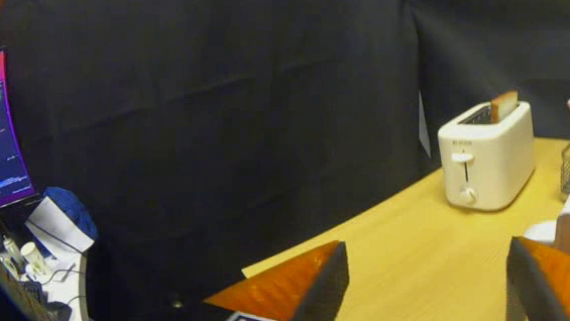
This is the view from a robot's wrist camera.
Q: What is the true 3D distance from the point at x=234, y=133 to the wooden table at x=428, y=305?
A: Roughly 24.0 inches
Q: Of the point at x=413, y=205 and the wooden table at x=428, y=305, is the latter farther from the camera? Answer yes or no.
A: No
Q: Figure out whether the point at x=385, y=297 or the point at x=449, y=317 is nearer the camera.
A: The point at x=449, y=317
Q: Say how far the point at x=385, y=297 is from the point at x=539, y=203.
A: Roughly 12.4 inches
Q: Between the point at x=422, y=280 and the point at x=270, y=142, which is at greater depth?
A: The point at x=270, y=142
